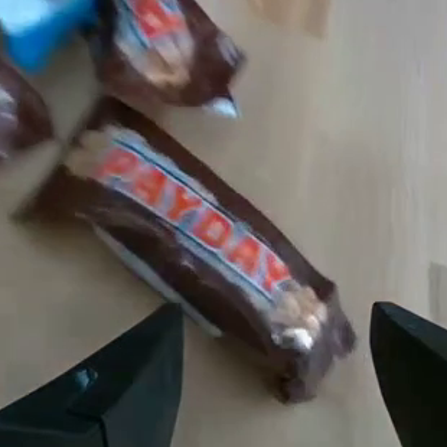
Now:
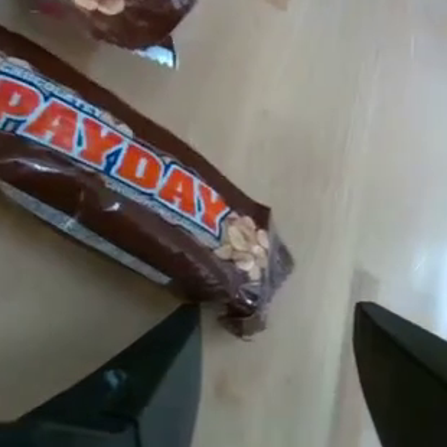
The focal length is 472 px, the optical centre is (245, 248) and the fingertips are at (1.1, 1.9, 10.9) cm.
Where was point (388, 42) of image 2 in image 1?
[428, 46]
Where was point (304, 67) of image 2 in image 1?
[352, 86]
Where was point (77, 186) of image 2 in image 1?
[155, 239]
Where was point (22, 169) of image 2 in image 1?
[115, 219]
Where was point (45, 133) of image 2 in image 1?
[138, 191]
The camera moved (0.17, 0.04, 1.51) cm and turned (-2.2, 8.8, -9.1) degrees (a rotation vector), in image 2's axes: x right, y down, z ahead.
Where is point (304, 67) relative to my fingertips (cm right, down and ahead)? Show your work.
Match in image 1: (352, 86)
Lens distortion: small
Without the rotation = (352, 86) rotated by (2.2, -8.8, 9.1) degrees = (304, 83)
Parallax in y = 83 − 67 = 16 px
Pixels from centre = 83 − 248 = -165 px
Depth = (focal length × move down − pixels from centre × move ahead) / parallax = (472 × 0.04 − (-165) × 1.51) / 16 = (18.88 − (-249.15)) / 16 = 268.03 / 16 = 16.8 cm
Right of the camera = (x − centre x) × depth / focal length = (304 − 245) × 16.8 / 472 = 2.1 cm
Down from the camera = (y − centre y) × depth / focal length = (67 − 248) × 16.8 / 472 = -6.4 cm
From the fingertips = (right, down, depth) − fingertips = (2.1, -6.4, 16.8) − (1.1, 1.9, 10.9) = (1.0, -8.3, 5.9) cm
Would closing now pinch that exact spot? no
